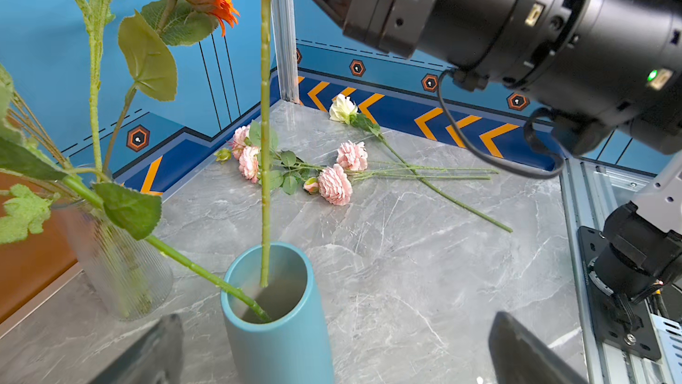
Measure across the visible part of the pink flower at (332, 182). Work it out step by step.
Physical size: about 7.3 cm
Opposite edges: (325, 168), (343, 204)
Size in the image = sqrt((343 - 325)^2 + (204 - 168)^2) = 40 px
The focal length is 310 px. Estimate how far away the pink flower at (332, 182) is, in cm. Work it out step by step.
Distance from the camera = focal length * physical size / size in the image = 310 * 7.3 / 40 = 56.6 cm
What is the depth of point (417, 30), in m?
0.113
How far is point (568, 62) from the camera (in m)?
0.133
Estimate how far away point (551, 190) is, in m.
0.645
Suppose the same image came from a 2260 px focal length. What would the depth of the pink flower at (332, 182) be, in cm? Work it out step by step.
Distance from the camera = focal length * physical size / size in the image = 2260 * 7.3 / 40 = 412.4 cm
